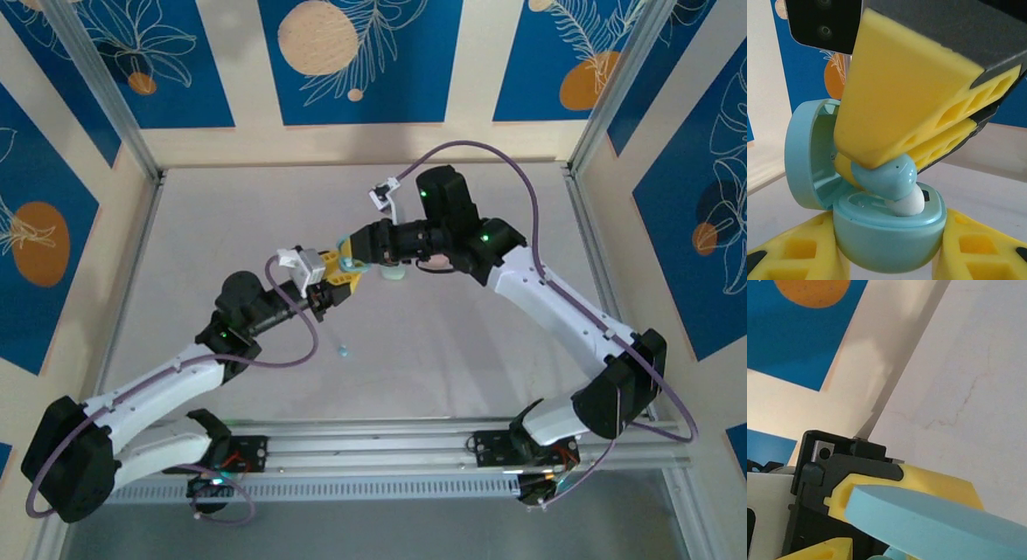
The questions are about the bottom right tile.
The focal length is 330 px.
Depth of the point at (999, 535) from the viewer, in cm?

6.6 centimeters.

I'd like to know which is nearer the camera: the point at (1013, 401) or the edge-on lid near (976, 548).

The edge-on lid near (976, 548).

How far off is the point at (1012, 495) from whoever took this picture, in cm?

41.3 centimeters.

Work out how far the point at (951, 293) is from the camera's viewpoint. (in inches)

24.5 inches.

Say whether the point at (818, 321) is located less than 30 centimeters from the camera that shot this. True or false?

False.

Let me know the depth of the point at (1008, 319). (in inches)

19.5 inches.

